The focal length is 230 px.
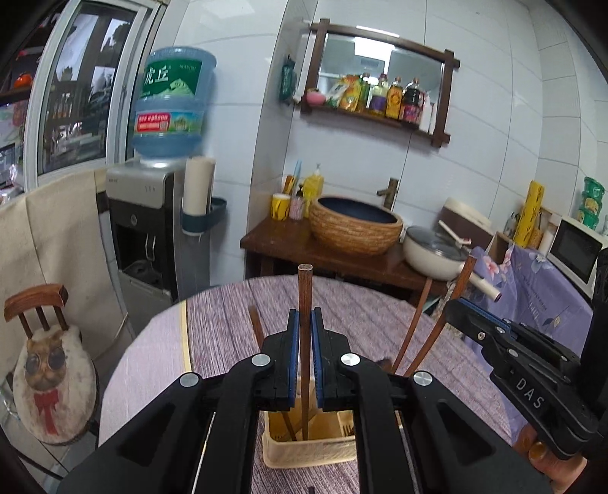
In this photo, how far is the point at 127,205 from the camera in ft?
1.921

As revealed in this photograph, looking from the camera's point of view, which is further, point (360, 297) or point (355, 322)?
point (360, 297)

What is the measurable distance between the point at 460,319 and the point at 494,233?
1.369 meters

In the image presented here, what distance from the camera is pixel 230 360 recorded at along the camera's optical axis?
1.185ft

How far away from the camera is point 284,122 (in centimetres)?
94.1

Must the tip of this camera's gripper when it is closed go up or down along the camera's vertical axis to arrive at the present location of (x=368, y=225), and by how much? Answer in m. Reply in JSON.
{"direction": "up", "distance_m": 0.132}

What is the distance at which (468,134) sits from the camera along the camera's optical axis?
86.4 cm

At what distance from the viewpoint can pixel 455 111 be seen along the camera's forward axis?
2.735 feet

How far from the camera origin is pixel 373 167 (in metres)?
1.051

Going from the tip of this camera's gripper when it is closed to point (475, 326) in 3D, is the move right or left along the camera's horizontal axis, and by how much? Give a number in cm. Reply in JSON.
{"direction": "right", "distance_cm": 10.8}

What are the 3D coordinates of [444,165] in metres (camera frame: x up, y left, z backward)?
(0.457, -0.706, -0.969)

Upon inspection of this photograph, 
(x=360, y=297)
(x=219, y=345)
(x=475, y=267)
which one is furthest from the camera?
(x=475, y=267)

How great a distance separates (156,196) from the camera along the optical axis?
0.550m

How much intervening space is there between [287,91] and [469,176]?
3.223 ft

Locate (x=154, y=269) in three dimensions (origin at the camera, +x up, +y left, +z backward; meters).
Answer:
(-0.054, 0.573, -0.757)

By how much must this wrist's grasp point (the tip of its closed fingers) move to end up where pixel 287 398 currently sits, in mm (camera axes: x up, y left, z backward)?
(-8, 5, 71)

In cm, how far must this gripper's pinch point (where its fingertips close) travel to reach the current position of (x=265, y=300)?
42.0

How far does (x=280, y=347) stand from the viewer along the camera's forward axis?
85mm

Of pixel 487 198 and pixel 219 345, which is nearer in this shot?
pixel 219 345

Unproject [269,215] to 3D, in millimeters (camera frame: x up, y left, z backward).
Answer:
(186, 166, -1076)

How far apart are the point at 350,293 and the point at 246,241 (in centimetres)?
41.7

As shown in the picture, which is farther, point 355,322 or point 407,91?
point 407,91

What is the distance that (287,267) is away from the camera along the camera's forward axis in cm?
89.4

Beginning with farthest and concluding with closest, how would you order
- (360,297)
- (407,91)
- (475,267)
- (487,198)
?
1. (487,198)
2. (407,91)
3. (475,267)
4. (360,297)

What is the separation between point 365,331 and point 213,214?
566 mm

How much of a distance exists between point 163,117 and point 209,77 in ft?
0.712

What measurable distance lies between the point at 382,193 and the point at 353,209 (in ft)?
0.508
